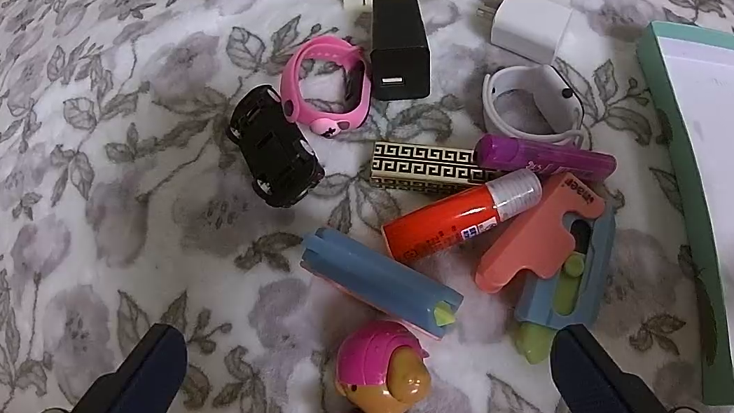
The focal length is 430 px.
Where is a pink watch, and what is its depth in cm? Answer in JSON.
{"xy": [327, 46], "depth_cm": 22.5}
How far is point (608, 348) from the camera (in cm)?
17.6
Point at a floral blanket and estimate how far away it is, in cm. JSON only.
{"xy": [74, 201], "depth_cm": 24.3}
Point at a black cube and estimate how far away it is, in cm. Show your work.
Pixel: (401, 56)
Edges: (371, 48), (427, 45)
Size in pixels = √((427 - 371)² + (48 - 45)²) = 56 px
Physical size ≈ 2.8 cm
Distance = focal length × physical size / size in pixels = 430 × 2.8 / 56 = 21.5 cm
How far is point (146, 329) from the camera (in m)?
0.206
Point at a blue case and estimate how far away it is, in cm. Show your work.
Pixel: (366, 274)
Edges: (305, 244), (454, 318)
Size in pixels = √((454 - 305)² + (318 - 244)²) = 166 px
Physical size ≈ 6.8 cm
Distance = focal length × physical size / size in pixels = 430 × 6.8 / 166 = 17.6 cm
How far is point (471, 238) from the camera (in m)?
0.205
